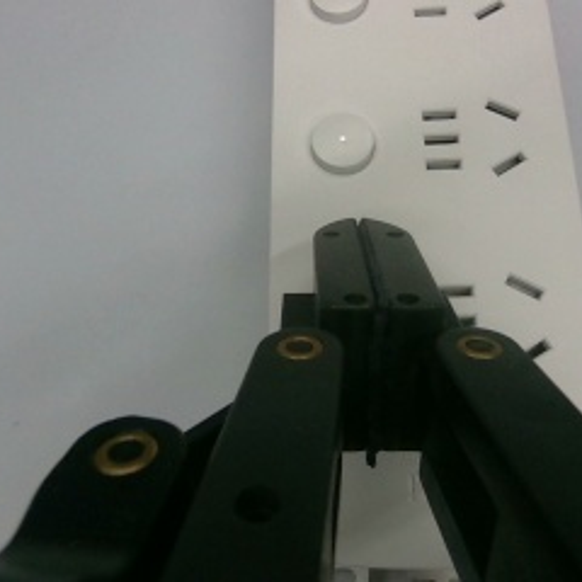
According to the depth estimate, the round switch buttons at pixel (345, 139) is 5 inches from the camera.
